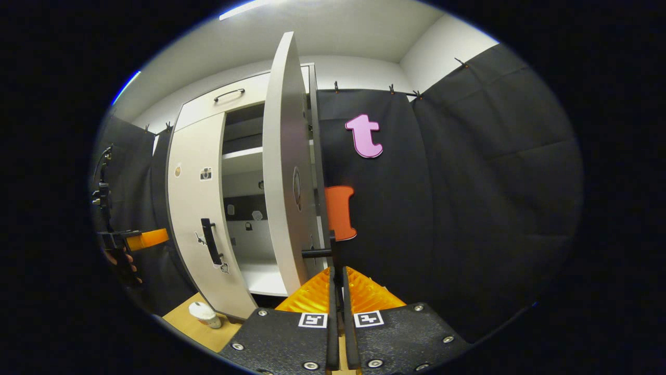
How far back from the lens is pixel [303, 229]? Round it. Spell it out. Nineteen centimetres
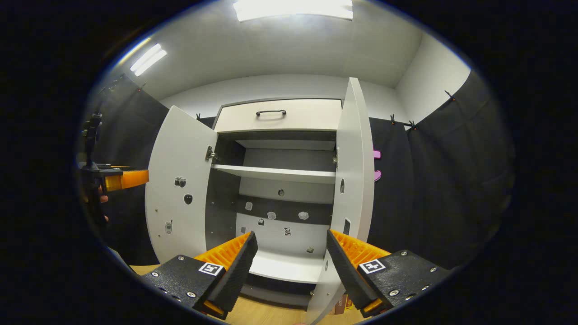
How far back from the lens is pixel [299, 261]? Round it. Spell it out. Fifty-five centimetres
